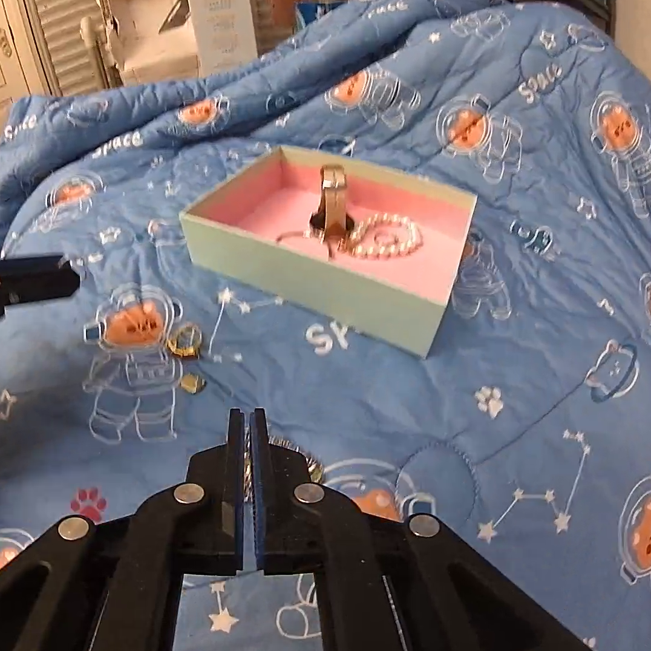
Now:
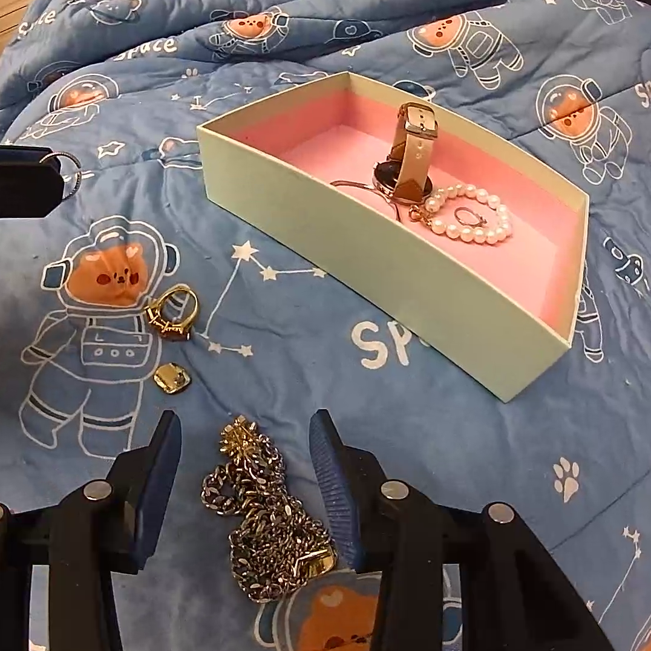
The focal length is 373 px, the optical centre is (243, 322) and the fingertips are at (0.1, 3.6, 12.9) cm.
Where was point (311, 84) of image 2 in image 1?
[253, 164]
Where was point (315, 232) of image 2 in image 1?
[271, 273]
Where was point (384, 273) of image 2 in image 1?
[323, 293]
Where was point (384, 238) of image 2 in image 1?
[320, 270]
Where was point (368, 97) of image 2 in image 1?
[298, 163]
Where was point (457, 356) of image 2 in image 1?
[383, 334]
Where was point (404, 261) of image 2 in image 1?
[336, 283]
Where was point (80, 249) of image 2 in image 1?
[108, 312]
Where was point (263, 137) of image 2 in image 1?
[225, 211]
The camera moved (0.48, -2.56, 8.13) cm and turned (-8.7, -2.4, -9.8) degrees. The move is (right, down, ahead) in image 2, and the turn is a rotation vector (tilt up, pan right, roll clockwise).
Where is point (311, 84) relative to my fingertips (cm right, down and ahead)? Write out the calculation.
Match in image 1: (253, 164)
Lens distortion: too large to triangulate
Estimated depth ≈ 21.0 cm
Right of the camera ≈ 4.5 cm
Down from the camera ≈ -16.0 cm
Offset = (right, down, depth) - fingertips = (4.5, -16.0, 21.0) - (0.1, 3.6, 12.9) = (4.4, -19.6, 8.1) cm
Would closing now pinch that exact spot? no
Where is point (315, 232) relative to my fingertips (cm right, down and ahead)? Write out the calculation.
Match in image 1: (271, 273)
Lens distortion: too large to triangulate
Estimated depth ≈ 16.4 cm
Right of the camera ≈ 3.3 cm
Down from the camera ≈ -4.1 cm
Offset = (right, down, depth) - fingertips = (3.3, -4.1, 16.4) - (0.1, 3.6, 12.9) = (3.2, -7.7, 3.5) cm
Would closing now pinch that exact spot? no
